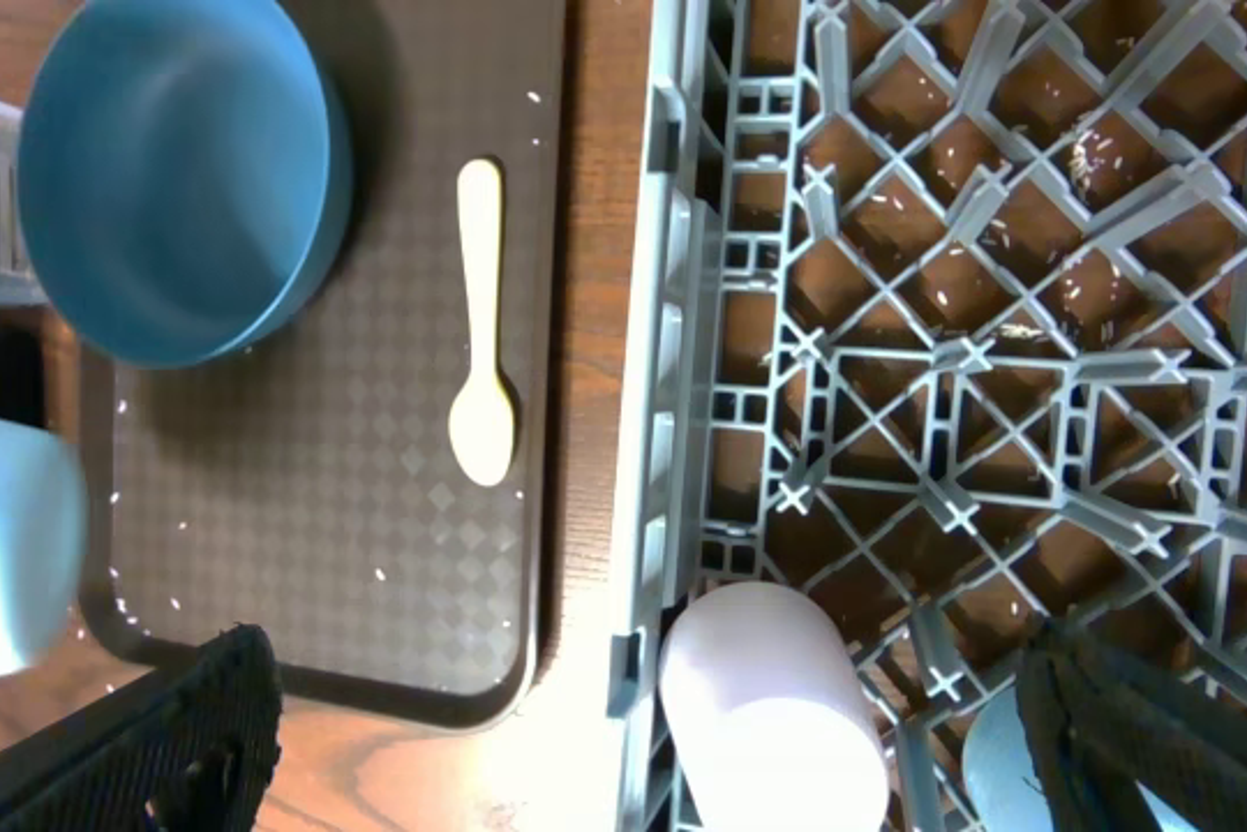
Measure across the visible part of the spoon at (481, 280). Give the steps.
Actual span ≈ 16.1 cm
Opposite edges: (481, 160), (481, 484)
Span in the image = 484 − 160 = 324 px
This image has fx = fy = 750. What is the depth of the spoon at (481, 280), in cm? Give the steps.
Depth = focal length × actual span ÷ span in the image = 750 × 16.1 ÷ 324 = 37.3 cm
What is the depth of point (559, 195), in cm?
36.7
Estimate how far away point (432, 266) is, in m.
0.385
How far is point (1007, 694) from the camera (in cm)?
29.6
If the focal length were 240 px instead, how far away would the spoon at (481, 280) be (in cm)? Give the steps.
Depth = focal length × actual span ÷ span in the image = 240 × 16.1 ÷ 324 = 11.9 cm
